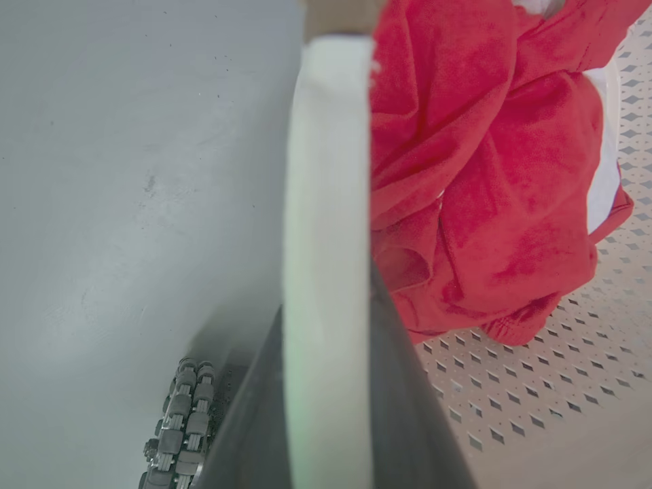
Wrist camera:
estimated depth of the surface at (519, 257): 7.4in
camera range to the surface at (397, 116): 6.1in
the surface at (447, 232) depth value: 6.9in
